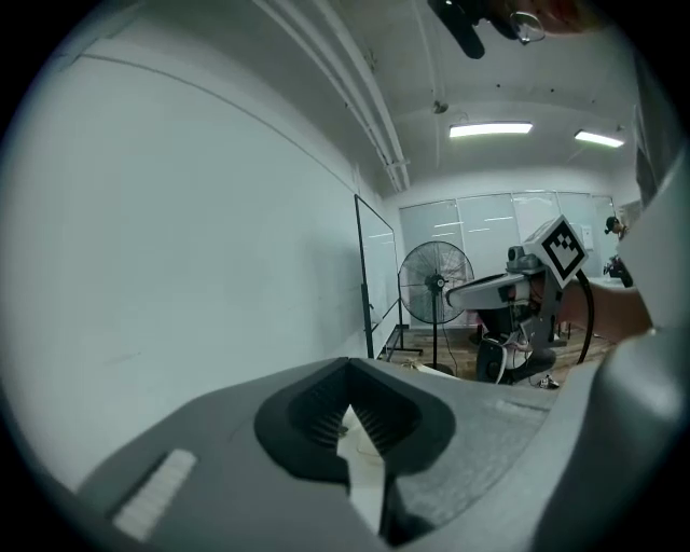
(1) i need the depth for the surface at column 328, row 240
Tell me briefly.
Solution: Its depth is about 121 centimetres.
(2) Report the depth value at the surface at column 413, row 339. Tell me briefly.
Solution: Close to 248 centimetres.
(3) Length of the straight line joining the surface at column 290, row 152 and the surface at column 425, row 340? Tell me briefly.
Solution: Roughly 287 centimetres in a straight line.
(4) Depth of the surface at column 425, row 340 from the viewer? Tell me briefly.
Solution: It's roughly 237 centimetres from the lens.
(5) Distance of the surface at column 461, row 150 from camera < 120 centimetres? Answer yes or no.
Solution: No
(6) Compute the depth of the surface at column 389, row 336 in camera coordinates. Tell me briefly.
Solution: Somewhere near 244 centimetres.
